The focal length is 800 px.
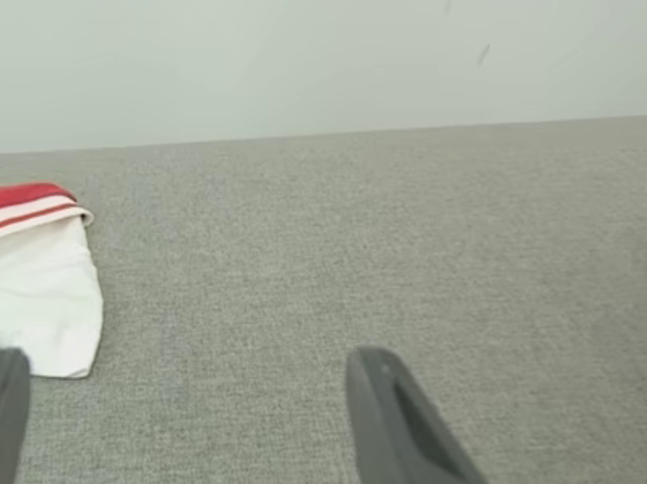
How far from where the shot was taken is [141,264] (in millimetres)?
316

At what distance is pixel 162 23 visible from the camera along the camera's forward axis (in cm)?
60.4

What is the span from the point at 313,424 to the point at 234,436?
25 mm

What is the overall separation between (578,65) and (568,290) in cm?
41.4

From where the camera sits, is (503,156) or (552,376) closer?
(552,376)

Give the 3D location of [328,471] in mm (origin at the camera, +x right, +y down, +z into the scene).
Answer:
(2, 67, 226)

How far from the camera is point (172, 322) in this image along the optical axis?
28.0 cm

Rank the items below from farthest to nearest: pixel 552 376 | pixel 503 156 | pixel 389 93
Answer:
pixel 389 93 → pixel 503 156 → pixel 552 376

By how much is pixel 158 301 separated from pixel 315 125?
1.272 ft

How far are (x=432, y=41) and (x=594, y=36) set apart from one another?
0.128 metres

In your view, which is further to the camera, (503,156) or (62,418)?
(503,156)

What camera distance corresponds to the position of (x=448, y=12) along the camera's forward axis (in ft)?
2.114

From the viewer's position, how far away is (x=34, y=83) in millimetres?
600

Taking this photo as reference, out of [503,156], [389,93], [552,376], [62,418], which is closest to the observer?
[62,418]

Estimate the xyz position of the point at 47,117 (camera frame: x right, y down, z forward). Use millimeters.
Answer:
(-218, -101, 613)

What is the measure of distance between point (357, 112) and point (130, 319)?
41.4 centimetres

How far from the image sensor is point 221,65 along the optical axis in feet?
2.052

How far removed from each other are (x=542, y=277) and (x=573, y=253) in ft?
0.082

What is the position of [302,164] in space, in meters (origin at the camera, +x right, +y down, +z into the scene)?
(-0.012, -0.040, 0.421)

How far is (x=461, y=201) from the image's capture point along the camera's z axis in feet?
1.247

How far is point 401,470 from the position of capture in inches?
3.65

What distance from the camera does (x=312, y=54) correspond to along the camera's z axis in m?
0.636

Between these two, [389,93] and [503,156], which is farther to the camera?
[389,93]
